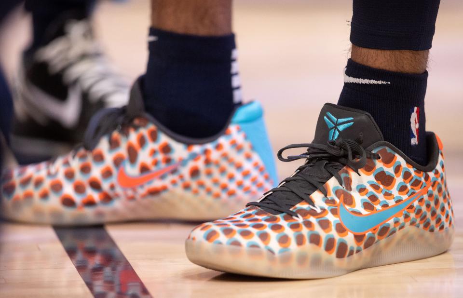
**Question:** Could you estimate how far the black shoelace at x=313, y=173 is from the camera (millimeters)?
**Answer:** about 1075 millimetres

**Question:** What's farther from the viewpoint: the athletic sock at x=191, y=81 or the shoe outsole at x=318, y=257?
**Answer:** the athletic sock

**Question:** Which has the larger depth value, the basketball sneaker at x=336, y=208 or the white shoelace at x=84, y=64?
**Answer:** the white shoelace

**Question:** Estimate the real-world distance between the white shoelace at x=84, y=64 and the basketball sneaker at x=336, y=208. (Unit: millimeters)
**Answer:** about 650 millimetres

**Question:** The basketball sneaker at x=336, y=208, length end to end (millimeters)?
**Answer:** about 258 millimetres

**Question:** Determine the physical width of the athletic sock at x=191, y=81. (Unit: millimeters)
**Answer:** about 109 millimetres

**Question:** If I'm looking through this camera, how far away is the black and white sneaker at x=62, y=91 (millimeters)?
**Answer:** about 1600 millimetres

